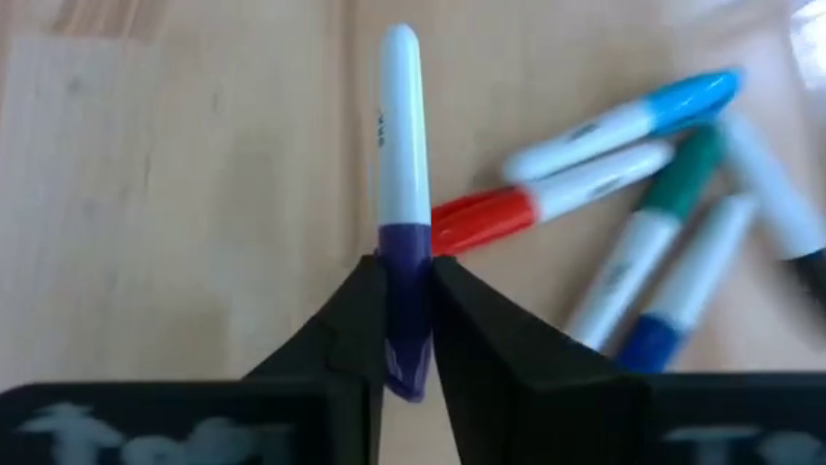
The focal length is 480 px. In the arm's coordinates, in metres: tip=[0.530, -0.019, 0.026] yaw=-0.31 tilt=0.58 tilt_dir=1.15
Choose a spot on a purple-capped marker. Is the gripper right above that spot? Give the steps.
Purple-capped marker: pixel (402, 161)
Spot straight below the gripper: (416, 283)
Gap right in the image: about -0.004 m
Gap up in the image: about 0.028 m
Image right, in the arm's axes = (cos(yaw), sin(yaw)) = (cos(-0.31), sin(-0.31)) = (0.952, -0.305)
Image up, in the arm's axes = (-sin(yaw), cos(yaw)) = (0.305, 0.952)
Move = gap right * image right + gap up * image up = -0.004 * (0.952, -0.305) + 0.028 * (0.305, 0.952) = (0.005, 0.028) m
Goal = tip + move = (0.530, -0.019) + (0.005, 0.028) = (0.535, 0.009) m
Distance to move = sqrt(0.005^2 + 0.028^2) = 0.028 m
Lined up (within 0.02 m)? 0.028 >= 0.02, so no
